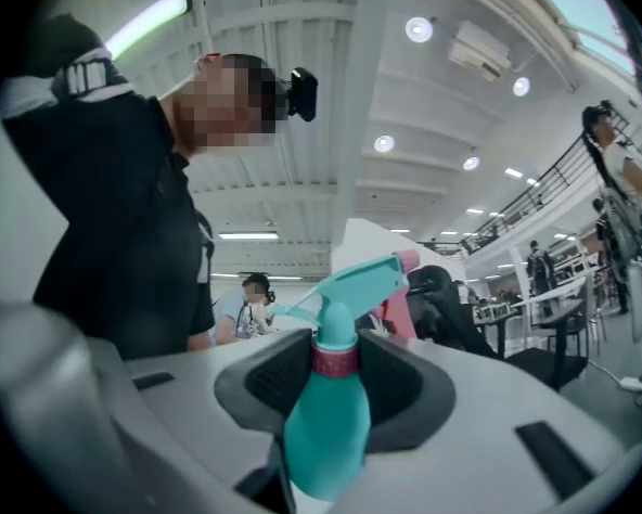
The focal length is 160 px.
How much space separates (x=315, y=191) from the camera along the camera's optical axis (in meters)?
2.131

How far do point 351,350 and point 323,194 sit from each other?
221.2cm

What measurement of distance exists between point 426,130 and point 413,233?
4283mm

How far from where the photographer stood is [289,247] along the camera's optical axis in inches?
163.13

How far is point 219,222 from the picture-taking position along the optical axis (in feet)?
10.278

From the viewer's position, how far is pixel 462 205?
4.595 m

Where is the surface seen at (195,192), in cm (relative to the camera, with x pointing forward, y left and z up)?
(229.2, 211.3, 104.7)

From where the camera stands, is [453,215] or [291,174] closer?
[291,174]

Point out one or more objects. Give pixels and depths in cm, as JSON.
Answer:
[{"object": "pink collar", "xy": [334, 360], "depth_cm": 8.2}]

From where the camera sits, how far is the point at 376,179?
4.917 m

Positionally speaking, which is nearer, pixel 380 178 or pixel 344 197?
pixel 344 197

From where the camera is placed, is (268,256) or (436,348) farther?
(268,256)

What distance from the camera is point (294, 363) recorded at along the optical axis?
0.267ft

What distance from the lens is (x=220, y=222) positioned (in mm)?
3132

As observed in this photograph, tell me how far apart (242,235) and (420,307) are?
315.5 cm

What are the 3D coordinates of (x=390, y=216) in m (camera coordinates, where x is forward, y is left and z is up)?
(6.088, -2.803, 1.635)

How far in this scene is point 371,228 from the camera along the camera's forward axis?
163.77 inches

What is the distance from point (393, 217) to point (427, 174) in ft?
7.147
